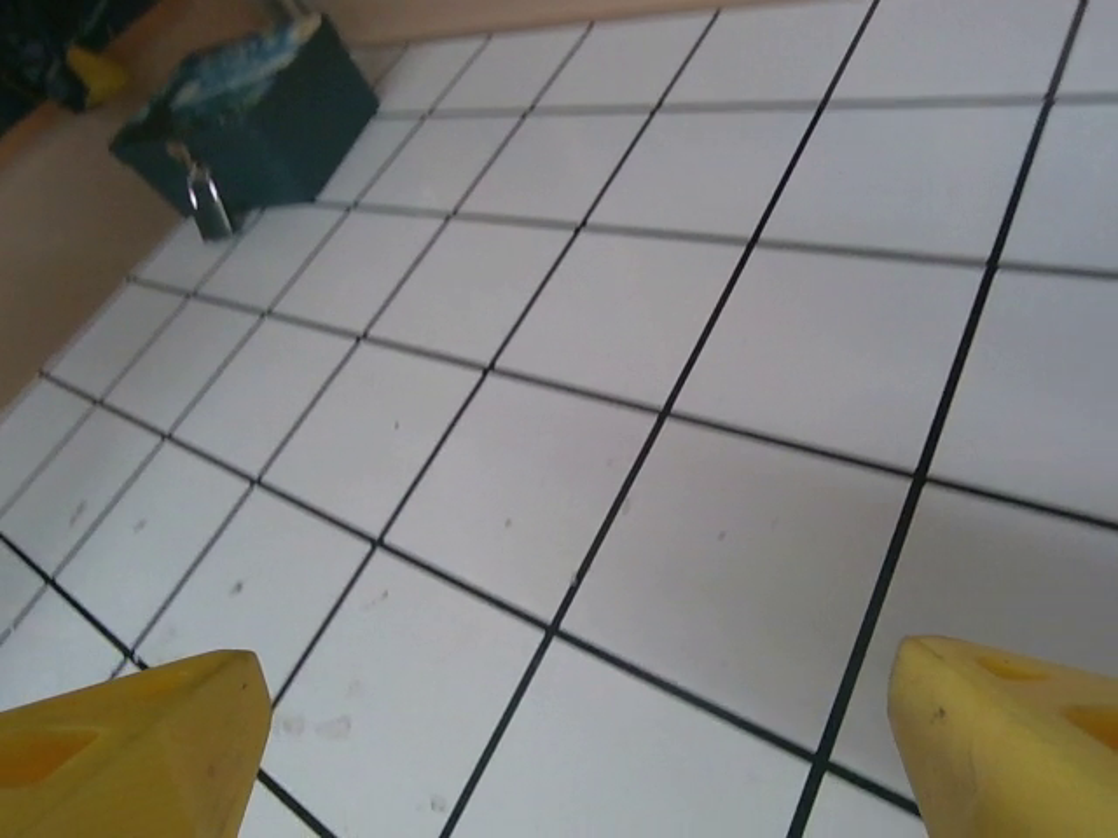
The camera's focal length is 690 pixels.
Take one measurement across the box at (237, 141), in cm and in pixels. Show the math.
Physical span ~ 19.1 cm
Edge pixels: (176, 208), (337, 34)
Apparent span = sqrt((337 - 176)**2 + (208 - 34)**2) = 237 px
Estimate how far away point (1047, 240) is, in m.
0.267
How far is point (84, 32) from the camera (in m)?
0.504
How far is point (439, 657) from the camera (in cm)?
26.9
